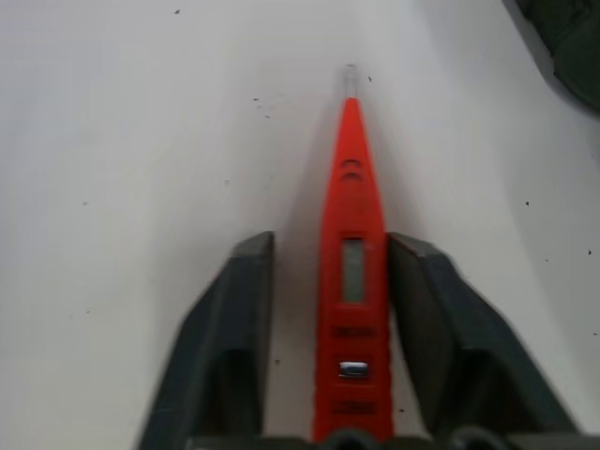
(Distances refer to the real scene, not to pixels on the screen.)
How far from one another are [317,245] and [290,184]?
0.067ft

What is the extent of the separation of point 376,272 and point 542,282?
0.170 ft

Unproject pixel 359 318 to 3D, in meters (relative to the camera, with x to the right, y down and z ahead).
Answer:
(0.014, 0.021, 0.083)

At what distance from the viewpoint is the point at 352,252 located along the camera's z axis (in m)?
0.090

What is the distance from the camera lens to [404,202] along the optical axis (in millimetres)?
107

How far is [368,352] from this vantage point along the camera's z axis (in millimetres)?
81

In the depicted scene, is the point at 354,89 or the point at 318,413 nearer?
the point at 318,413

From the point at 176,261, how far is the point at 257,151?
40mm

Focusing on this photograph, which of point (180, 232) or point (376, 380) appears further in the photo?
point (180, 232)

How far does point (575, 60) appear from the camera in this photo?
0.372 feet

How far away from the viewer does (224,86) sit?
122 mm

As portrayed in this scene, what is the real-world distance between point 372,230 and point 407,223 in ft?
0.059

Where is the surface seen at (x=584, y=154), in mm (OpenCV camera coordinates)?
(89, -23, 114)

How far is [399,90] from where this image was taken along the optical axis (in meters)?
0.122

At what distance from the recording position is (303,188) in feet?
0.365

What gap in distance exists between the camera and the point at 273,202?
110mm

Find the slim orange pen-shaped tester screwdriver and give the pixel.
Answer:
(349,273)
